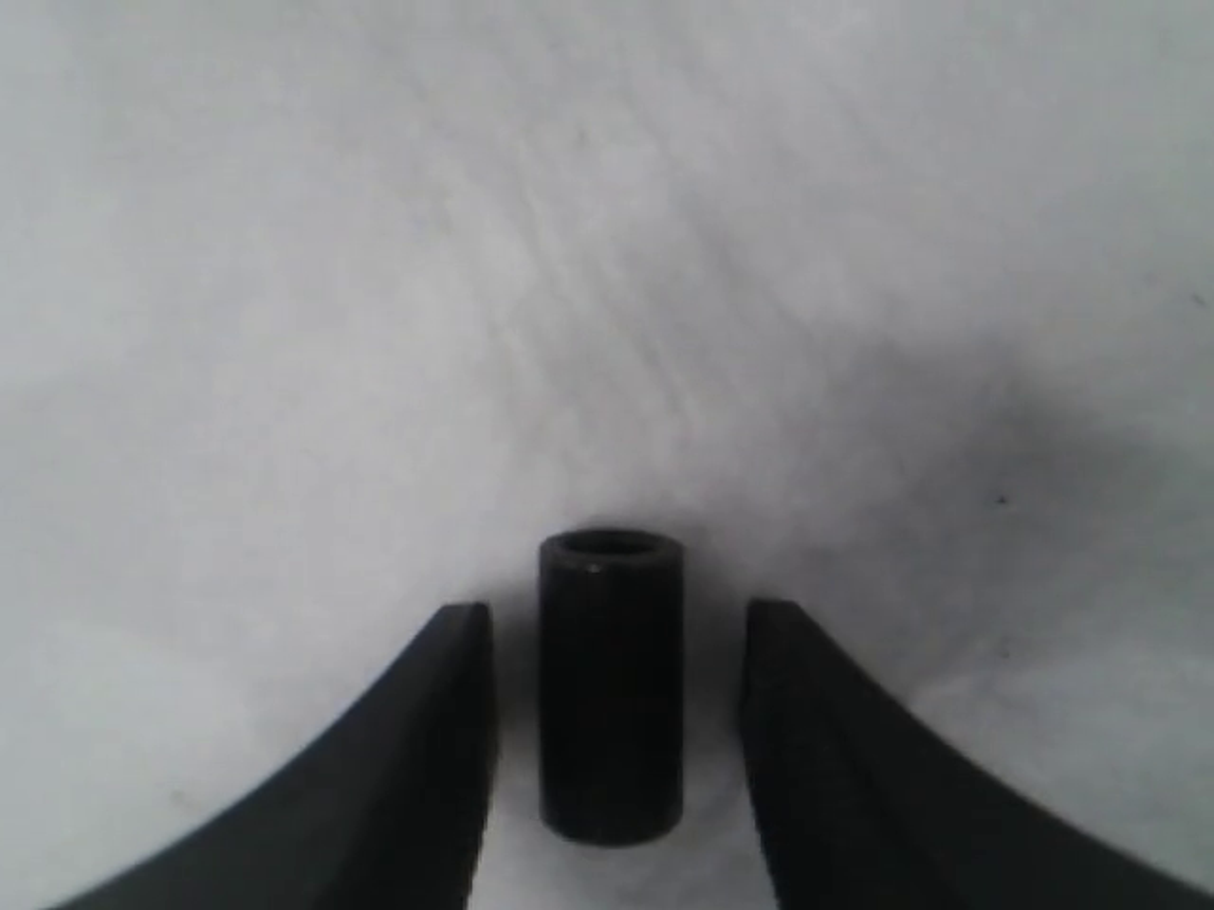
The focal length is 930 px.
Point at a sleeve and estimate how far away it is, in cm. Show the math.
Pixel: (611, 713)
Edge pixels: (610, 529), (610, 846)
Apparent size = 846 − 529 = 317 px
Actual size ≈ 3.8 cm
Distance from the camera = focal length × actual size ÷ apparent size = 930 × 3.8 ÷ 317 = 11.1 cm
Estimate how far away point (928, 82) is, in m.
0.12
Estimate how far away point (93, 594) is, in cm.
12.8
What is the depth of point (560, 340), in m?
0.12
